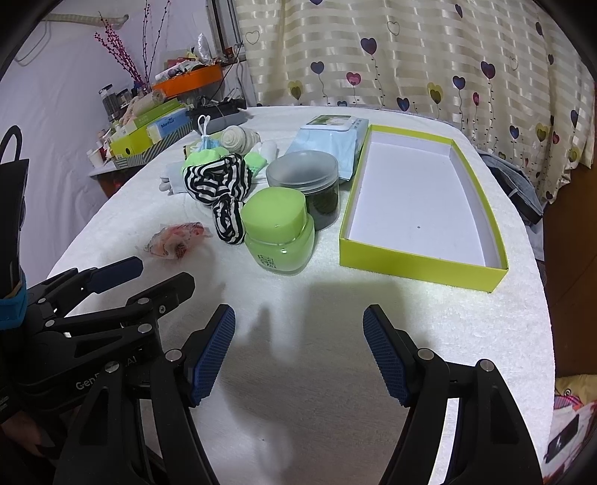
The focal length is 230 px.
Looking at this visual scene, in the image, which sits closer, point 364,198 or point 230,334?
point 230,334

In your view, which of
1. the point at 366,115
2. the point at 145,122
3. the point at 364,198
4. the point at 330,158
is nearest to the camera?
the point at 330,158

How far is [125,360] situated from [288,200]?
0.492 ft

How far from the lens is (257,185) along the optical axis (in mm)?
303

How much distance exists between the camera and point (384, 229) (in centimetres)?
21.5

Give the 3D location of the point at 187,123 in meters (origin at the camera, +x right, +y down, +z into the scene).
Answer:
(-0.358, -0.413, 0.608)

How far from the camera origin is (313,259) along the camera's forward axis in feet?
0.677

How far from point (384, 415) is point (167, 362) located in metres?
0.132

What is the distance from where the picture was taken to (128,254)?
25.0 cm

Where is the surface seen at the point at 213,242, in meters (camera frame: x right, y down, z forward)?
(-0.092, -0.008, 0.240)

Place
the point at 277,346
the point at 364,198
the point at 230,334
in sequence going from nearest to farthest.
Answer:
the point at 230,334 → the point at 277,346 → the point at 364,198

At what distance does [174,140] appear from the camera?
58.3 cm

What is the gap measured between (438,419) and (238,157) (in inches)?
11.75

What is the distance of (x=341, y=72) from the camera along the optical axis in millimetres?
571

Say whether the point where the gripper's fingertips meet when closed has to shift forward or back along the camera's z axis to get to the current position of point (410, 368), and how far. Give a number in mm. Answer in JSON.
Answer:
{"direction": "back", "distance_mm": 63}

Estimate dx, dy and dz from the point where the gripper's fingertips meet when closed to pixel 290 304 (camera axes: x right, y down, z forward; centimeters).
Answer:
(-0.6, 0.7, 5.1)

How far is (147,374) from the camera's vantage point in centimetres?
6.4

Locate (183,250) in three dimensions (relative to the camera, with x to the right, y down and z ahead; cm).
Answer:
(-12.4, 0.1, 23.2)

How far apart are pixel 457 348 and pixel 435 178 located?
23.6 cm

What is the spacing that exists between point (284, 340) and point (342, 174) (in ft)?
0.585

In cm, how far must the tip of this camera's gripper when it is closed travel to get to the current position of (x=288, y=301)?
5.3

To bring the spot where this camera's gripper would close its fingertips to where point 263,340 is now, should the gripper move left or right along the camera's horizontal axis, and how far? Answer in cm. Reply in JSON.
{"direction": "left", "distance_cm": 2.6}

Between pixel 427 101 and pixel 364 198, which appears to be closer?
pixel 364 198

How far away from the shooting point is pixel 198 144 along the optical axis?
15.01 inches

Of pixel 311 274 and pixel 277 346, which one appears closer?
pixel 277 346

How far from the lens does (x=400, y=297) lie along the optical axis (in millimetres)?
169

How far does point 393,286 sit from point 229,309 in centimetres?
13.1
